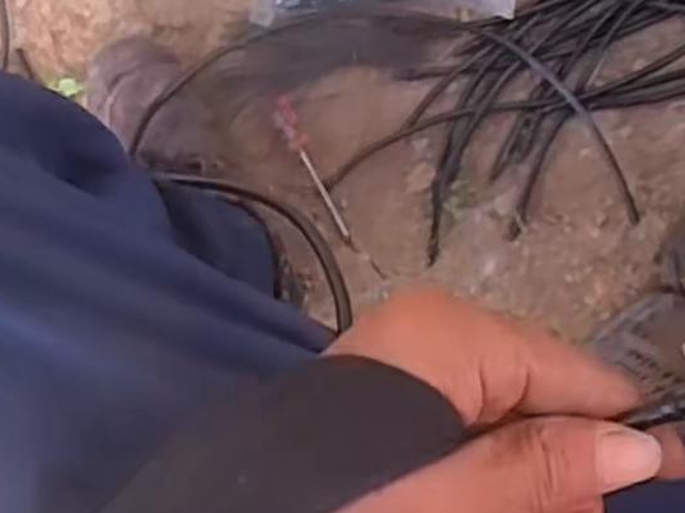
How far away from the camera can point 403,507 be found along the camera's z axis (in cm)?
21.2

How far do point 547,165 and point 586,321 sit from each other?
121 millimetres

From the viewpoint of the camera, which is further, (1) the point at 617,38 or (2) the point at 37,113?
(1) the point at 617,38

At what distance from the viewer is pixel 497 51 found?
0.71 metres

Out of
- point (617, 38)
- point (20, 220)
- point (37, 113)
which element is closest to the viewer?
point (20, 220)

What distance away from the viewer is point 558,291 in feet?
2.39

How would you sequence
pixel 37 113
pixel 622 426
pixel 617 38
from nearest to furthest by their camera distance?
1. pixel 622 426
2. pixel 37 113
3. pixel 617 38

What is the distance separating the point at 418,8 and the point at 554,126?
134mm

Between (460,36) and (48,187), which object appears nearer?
(48,187)

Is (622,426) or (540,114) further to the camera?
(540,114)

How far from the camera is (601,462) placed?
23.6cm

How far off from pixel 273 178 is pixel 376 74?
0.370 ft

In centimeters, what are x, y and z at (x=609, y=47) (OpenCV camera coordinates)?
(19.4, -15.2, 70.3)

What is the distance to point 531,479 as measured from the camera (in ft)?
0.75

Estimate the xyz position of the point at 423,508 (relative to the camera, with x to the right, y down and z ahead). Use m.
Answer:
(0.018, 0.056, 0.213)

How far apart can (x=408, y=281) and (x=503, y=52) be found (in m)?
0.19

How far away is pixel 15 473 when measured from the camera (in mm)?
280

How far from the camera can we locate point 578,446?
236 millimetres

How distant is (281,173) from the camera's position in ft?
2.42

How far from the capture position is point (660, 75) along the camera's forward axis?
2.320ft

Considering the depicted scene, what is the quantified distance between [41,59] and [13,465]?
1.806 feet

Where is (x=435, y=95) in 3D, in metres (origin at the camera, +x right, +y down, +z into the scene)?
(0.071, -0.123, 0.731)

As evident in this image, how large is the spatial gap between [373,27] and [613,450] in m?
0.54
